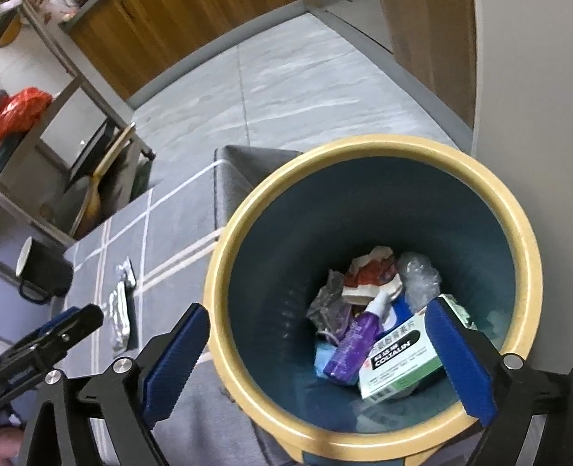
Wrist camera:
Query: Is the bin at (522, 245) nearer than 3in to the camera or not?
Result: Nope.
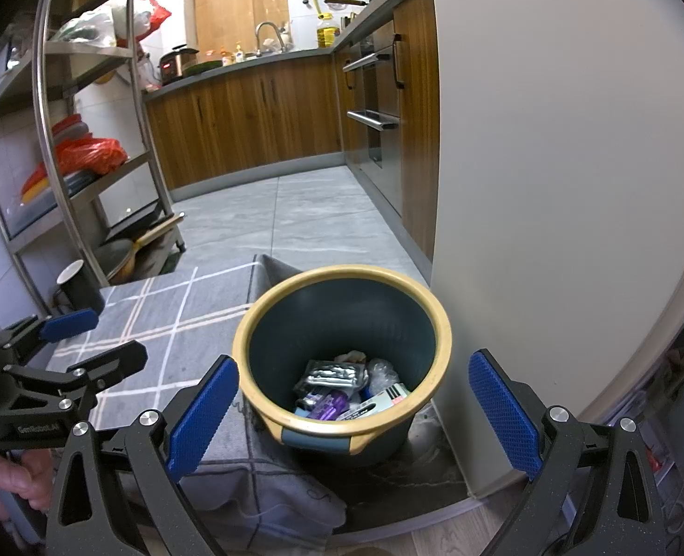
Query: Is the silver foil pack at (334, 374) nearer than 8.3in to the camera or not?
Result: Nope.
